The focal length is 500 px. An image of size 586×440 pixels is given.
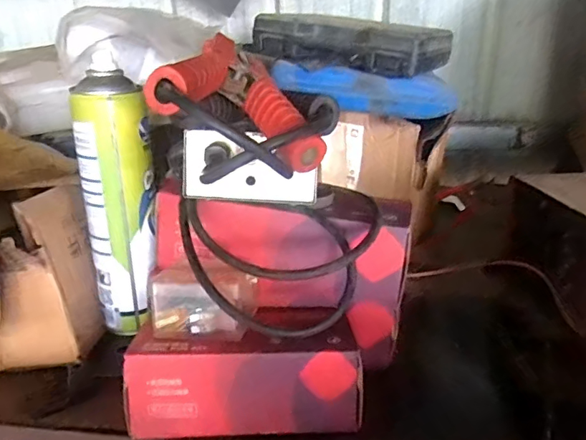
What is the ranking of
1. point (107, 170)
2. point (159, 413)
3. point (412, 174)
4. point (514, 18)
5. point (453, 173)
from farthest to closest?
point (453, 173) > point (514, 18) > point (412, 174) > point (107, 170) > point (159, 413)

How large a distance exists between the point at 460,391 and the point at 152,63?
65.8 centimetres

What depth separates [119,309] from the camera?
49.6cm

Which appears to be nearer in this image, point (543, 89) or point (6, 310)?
point (6, 310)

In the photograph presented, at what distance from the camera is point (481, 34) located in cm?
101.9

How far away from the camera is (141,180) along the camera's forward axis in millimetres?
463

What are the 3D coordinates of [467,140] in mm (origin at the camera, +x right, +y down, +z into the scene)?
(386, -177, 1114)

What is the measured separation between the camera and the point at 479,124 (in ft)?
3.542

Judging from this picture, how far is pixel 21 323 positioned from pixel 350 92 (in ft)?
1.478

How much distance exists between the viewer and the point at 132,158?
450mm

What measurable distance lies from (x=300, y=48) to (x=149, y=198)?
0.995 feet

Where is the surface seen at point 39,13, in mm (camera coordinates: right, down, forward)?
(-557, -453, 1108)

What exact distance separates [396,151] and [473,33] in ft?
1.581

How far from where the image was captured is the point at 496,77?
1044mm

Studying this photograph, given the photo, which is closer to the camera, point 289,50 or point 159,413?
point 159,413

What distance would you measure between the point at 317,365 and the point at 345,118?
436mm

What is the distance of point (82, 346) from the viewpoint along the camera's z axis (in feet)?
1.566

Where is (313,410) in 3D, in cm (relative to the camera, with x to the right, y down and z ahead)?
(1.5, 14.3, 37.7)

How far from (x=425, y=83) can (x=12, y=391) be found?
22.22 inches

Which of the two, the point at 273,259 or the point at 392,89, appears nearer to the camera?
the point at 273,259

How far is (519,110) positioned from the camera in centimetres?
102.7

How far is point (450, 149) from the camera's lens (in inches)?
45.47

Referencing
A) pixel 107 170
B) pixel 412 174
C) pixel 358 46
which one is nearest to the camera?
pixel 107 170
